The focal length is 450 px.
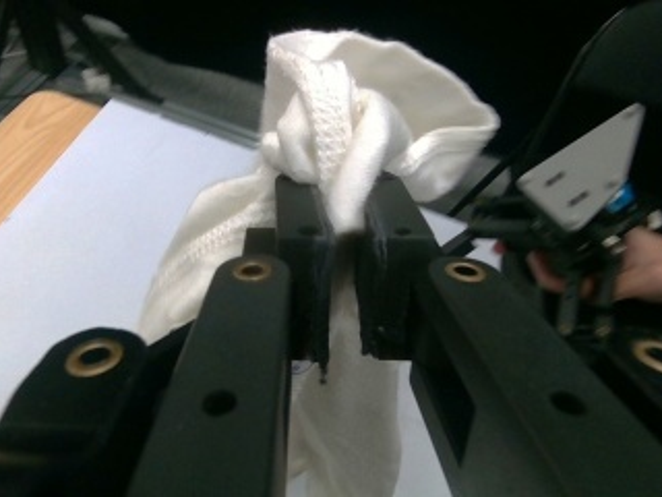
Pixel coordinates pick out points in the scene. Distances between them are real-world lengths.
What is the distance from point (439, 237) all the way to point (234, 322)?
48.2 cm

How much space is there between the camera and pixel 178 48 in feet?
4.626

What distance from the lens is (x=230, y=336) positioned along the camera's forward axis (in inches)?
2.49

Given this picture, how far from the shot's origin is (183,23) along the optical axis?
52.70 inches

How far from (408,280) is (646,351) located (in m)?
0.038

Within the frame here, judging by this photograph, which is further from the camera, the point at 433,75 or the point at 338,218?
the point at 433,75

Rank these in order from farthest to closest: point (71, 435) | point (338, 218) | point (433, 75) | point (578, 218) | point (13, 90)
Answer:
point (13, 90), point (578, 218), point (433, 75), point (338, 218), point (71, 435)

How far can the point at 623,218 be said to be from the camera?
1.021ft

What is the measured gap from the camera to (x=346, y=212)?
0.333ft

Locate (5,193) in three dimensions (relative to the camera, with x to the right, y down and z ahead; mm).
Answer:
(-344, -58, 448)

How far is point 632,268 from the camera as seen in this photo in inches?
13.25

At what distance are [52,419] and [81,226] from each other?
1.441ft

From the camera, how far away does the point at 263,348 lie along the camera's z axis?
0.202ft

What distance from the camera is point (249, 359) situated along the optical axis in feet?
0.195

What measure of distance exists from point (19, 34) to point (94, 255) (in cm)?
131.8

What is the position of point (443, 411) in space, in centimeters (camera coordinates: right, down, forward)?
(1.9, 2.8, 7.7)

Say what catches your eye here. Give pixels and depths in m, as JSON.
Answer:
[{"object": "cloth", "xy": [363, 114], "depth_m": 0.106}]

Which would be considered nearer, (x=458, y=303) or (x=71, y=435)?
(x=71, y=435)
